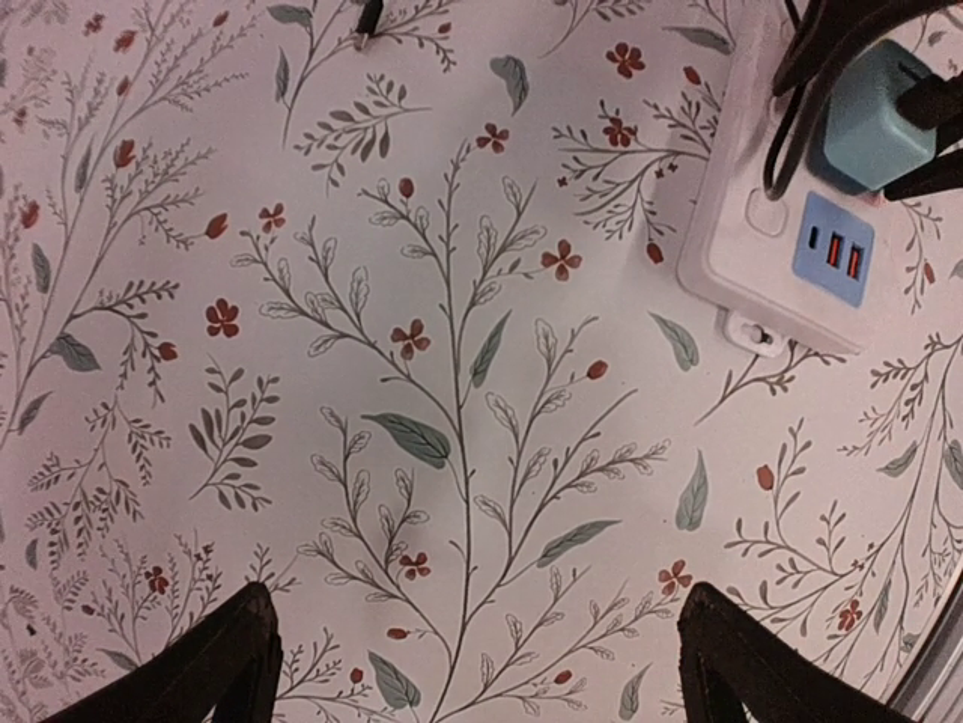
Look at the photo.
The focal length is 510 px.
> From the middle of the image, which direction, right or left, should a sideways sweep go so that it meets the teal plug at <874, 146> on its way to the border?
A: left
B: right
B
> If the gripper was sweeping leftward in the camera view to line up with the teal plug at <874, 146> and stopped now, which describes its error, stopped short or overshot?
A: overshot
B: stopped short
A
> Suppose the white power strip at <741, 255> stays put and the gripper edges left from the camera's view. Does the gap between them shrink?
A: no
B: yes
A
